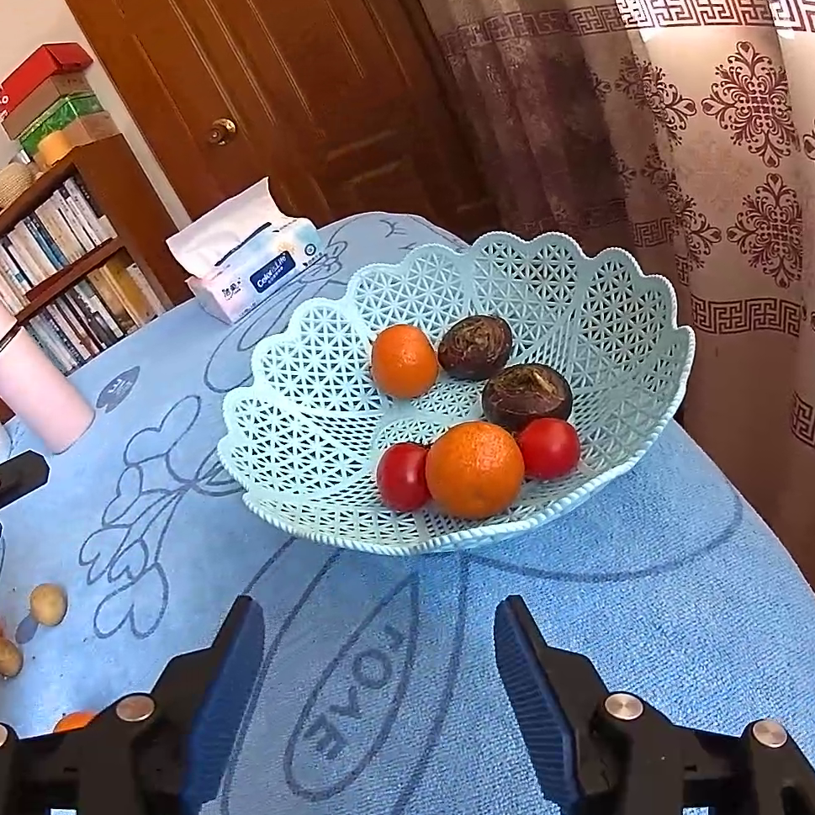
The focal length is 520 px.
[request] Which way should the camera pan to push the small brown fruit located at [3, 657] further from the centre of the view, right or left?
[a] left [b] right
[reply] b
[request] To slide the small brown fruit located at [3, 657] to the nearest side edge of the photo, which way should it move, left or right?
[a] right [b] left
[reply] b
